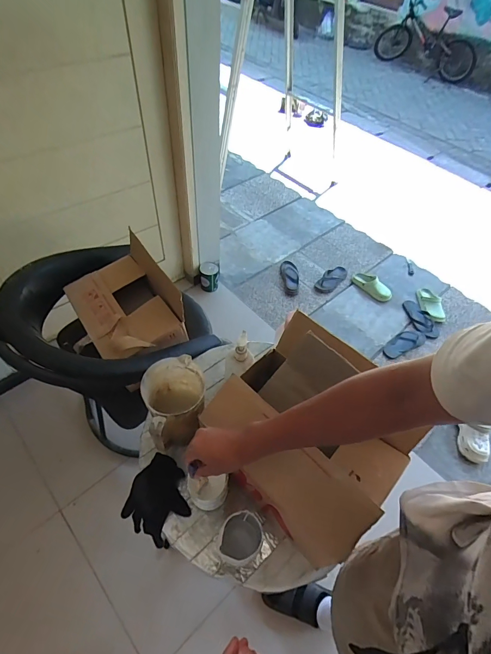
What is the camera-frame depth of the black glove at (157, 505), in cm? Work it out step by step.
Opposite edges: (181, 468), (136, 533)
True size across the line of sight ≈ 18.2 cm
Size in pixels = sqrt((181 - 136)^2 + (533 - 468)^2) = 79 px
Focal length ≈ 350 px
Depth = focal length * true size / size in pixels = 350 * 18.2 / 79 = 80.6 cm
